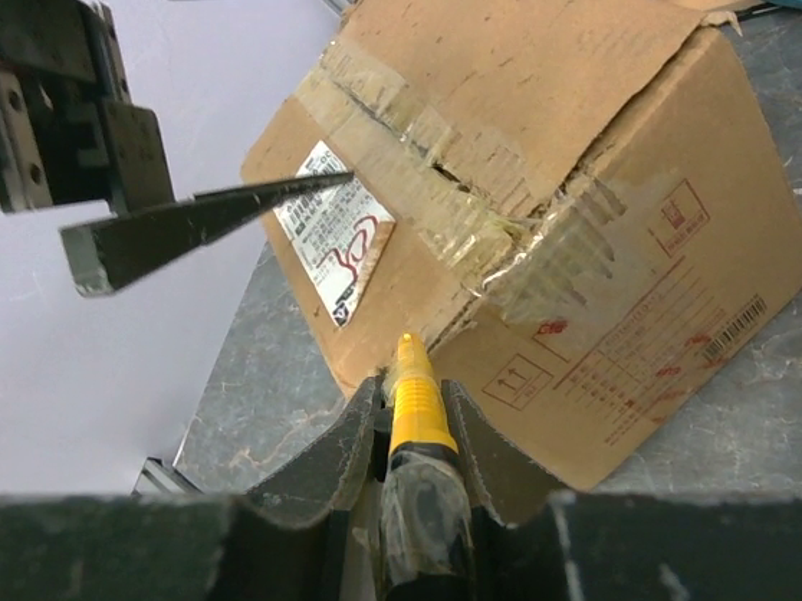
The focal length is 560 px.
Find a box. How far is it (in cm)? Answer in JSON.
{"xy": [571, 210], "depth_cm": 19.0}
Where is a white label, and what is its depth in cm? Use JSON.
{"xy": [331, 225], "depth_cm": 27.4}
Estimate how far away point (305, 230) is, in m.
0.291
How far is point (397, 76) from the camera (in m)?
0.292
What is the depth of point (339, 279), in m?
0.255
